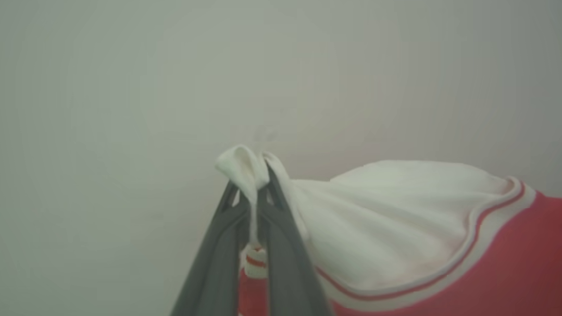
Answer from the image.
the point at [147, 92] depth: 23cm
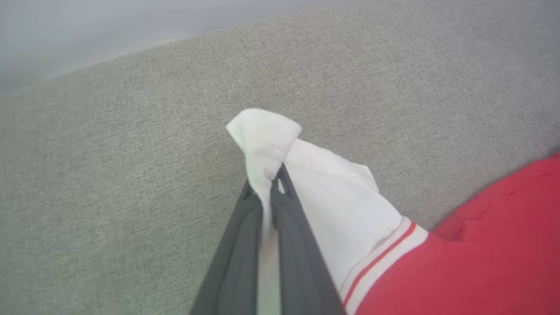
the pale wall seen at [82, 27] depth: 30cm
